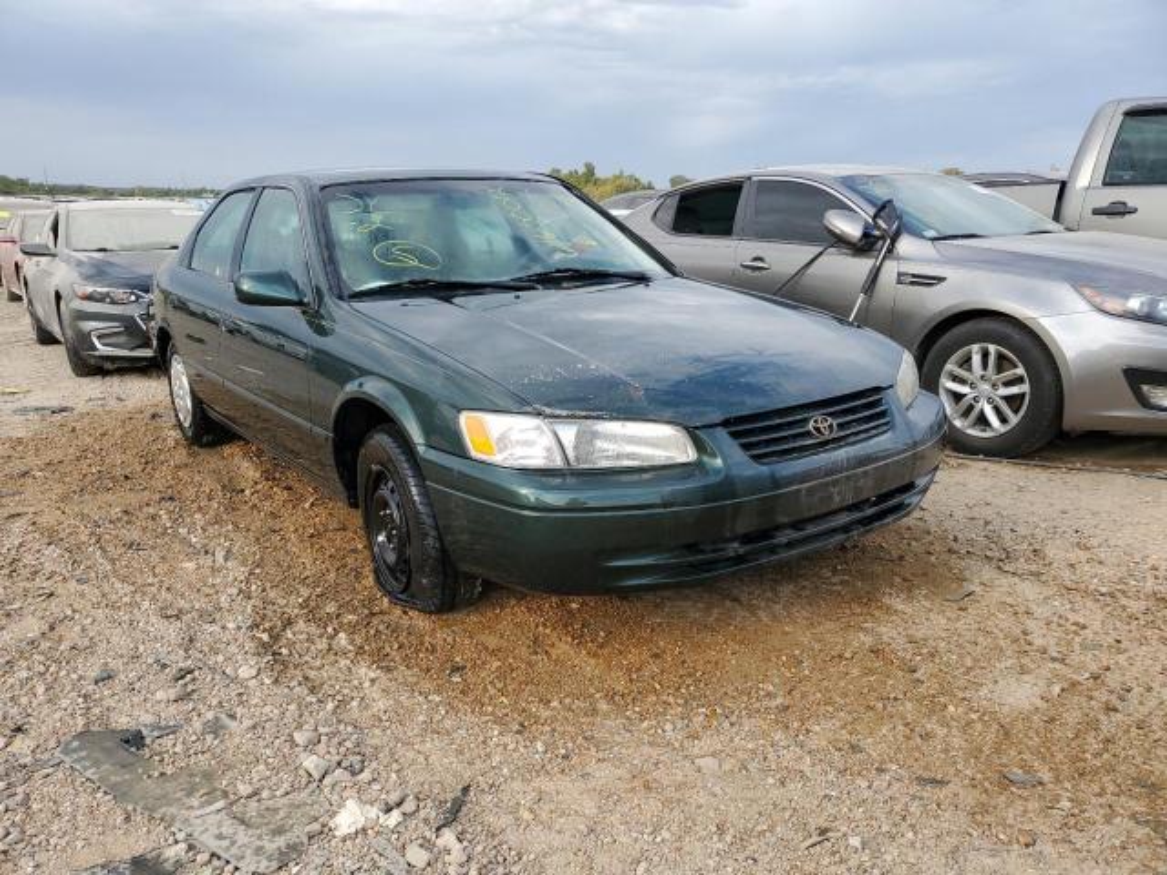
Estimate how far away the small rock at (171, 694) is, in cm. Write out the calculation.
Edges: (154, 698), (188, 690)
Real size: about 10.3 cm
Size in the image = sqrt((188 - 154)^2 + (698 - 690)^2) = 35 px
Focal length: about 1030 px
Depth = focal length * real size / size in the image = 1030 * 10.3 / 35 = 303.1 cm
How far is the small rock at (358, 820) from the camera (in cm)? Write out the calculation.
Edges: (332, 817), (379, 817)
Real size: about 11.2 cm
Size in the image = 379 - 332 = 47 px
Depth = focal length * real size / size in the image = 1030 * 11.2 / 47 = 245.4 cm
